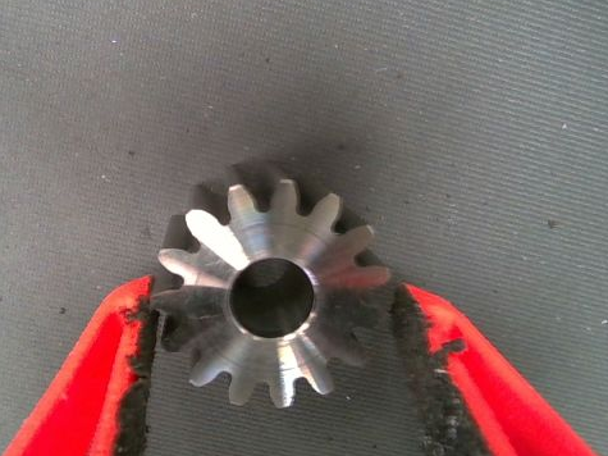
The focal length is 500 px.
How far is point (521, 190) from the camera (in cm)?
11.0
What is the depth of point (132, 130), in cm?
10.3
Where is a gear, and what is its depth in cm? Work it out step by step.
Position in the image: (266, 304)
Opposite edges: (231, 401), (297, 191)
Apparent span = √((297 − 231)² + (401 − 191)²) = 220 px
Physical span ≈ 3.8 cm
Distance from the camera = focal length × physical span ÷ apparent span = 500 × 3.8 ÷ 220 = 8.6 cm
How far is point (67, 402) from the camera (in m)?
0.07
